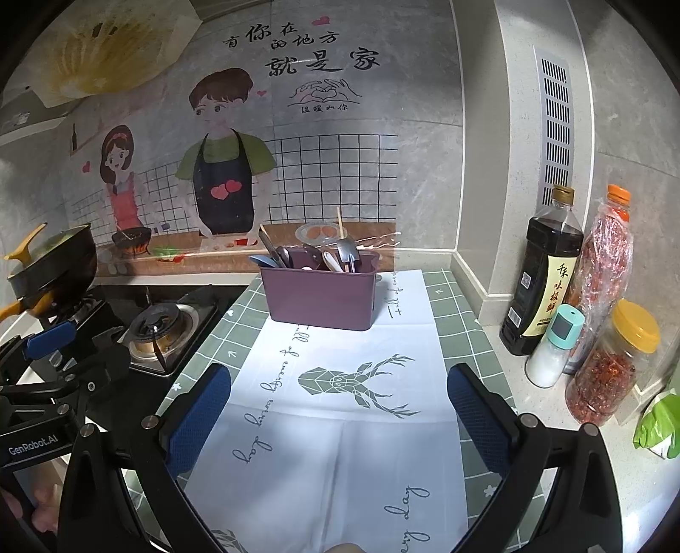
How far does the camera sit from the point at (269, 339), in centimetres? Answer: 41.7 cm
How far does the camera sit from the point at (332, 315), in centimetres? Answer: 42.3 cm
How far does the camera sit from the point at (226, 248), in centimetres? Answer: 62.1 cm
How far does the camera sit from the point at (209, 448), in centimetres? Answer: 24.0 cm
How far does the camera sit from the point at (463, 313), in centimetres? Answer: 42.5 cm
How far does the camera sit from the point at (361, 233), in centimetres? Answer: 57.5 cm
